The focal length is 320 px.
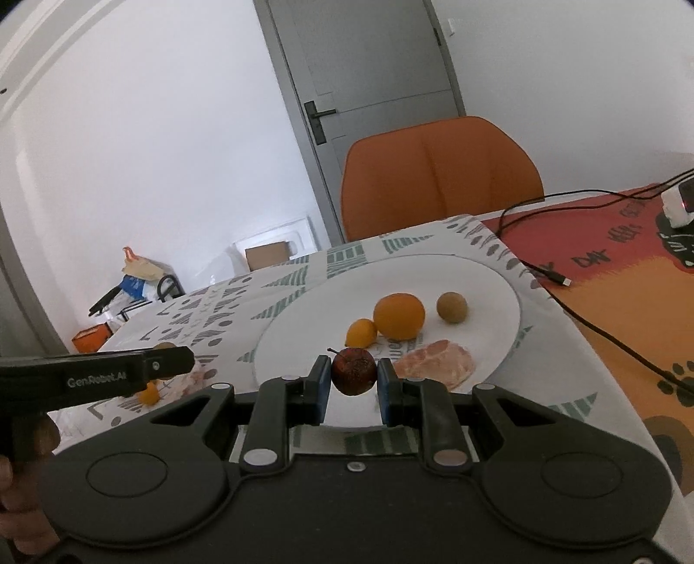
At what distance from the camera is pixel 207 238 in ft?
5.784

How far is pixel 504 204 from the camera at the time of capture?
2.263ft

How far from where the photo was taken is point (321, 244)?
1801mm

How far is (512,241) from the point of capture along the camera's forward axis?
0.393 meters

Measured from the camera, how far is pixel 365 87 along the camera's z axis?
1.430m

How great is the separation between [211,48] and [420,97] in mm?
1182

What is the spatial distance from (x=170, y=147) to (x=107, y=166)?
0.518m

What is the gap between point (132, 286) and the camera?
1.626m

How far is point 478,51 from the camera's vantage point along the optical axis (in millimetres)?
1057

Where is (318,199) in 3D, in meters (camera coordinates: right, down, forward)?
(-0.205, -0.467, 1.681)

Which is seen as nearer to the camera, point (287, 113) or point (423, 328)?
point (423, 328)

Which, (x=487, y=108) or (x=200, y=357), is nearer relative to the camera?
(x=200, y=357)

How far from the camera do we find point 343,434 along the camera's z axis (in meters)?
0.202

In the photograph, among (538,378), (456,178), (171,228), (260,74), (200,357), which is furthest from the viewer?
(171,228)

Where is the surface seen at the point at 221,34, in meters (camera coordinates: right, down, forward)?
(-0.731, -1.367, 1.243)

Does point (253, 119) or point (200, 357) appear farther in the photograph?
point (253, 119)

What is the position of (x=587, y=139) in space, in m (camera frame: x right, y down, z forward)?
(0.656, -0.421, 0.676)

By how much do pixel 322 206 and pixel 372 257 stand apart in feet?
4.365

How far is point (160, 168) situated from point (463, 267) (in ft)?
6.243

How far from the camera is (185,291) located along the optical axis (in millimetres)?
1896

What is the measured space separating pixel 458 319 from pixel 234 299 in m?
0.334

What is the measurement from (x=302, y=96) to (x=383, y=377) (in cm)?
169.3

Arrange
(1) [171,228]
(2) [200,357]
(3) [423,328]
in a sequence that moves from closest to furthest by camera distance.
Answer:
(3) [423,328] → (2) [200,357] → (1) [171,228]
